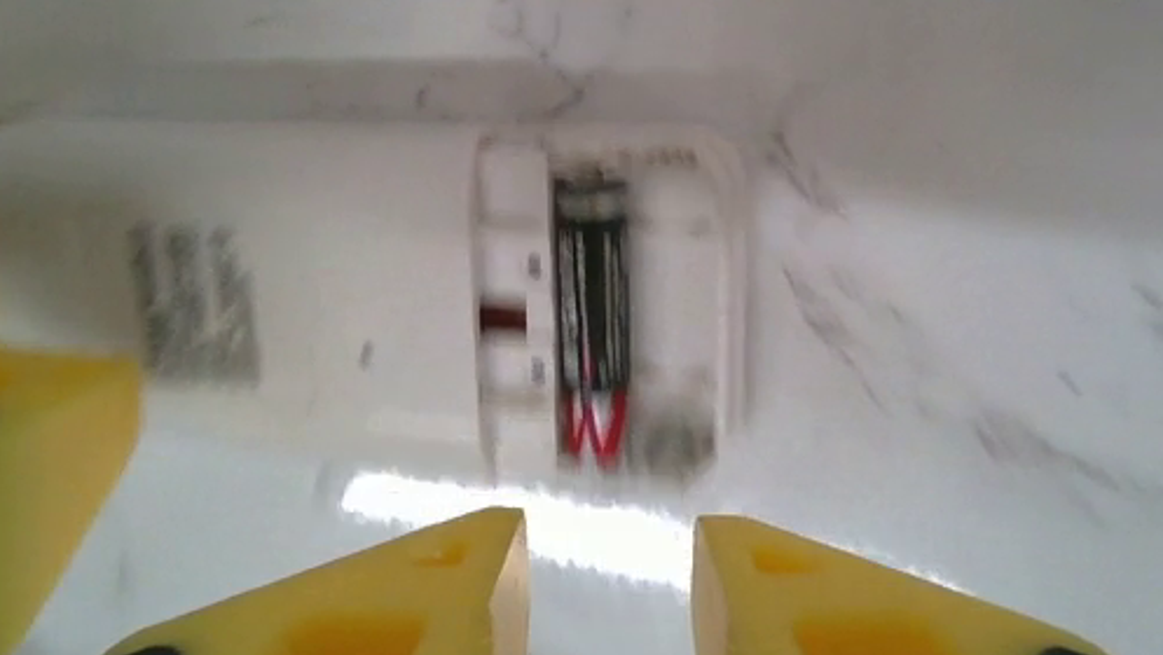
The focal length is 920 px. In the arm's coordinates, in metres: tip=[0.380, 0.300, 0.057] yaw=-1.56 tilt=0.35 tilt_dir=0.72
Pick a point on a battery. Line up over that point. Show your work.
Battery: at (590, 314)
Where the gripper would land: (688, 383)
Error right in the image ~ -0.012 m
Error up in the image ~ 0.014 m
Image right, in the arm's axes = (cos(yaw), sin(yaw)) = (cos(-1.56), sin(-1.56)) = (0.011, -1.000)
Image up, in the arm's axes = (-sin(yaw), cos(yaw)) = (1.000, 0.011)
Move = error right * image right + error up * image up = -0.012 * (0.011, -1.000) + 0.014 * (1.000, 0.011) = (0.014, 0.012) m
Target = tip + move = (0.380, 0.300) + (0.014, 0.012) = (0.394, 0.312) m
Length of the move = sqrt(0.014**2 + 0.012**2) = 0.018 m
Already lined up (within 0.02 m)? 0.018 < 0.02, so yes
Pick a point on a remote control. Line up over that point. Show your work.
Remote control: at (303, 300)
Where the gripper would land: (688, 383)
Error right in the image ~ -0.055 m
Error up in the image ~ 0.015 m
Image right, in the arm's axes = (cos(yaw), sin(yaw)) = (cos(-1.56), sin(-1.56)) = (0.011, -1.000)
Image up, in the arm's axes = (-sin(yaw), cos(yaw)) = (1.000, 0.011)
Move = error right * image right + error up * image up = -0.055 * (0.011, -1.000) + 0.015 * (1.000, 0.011) = (0.014, 0.055) m
Target = tip + move = (0.380, 0.300) + (0.014, 0.055) = (0.394, 0.355) m
Length of the move = sqrt(0.014**2 + 0.055**2) = 0.057 m
Already lined up (within 0.02 m)? 0.057 >= 0.02, so no
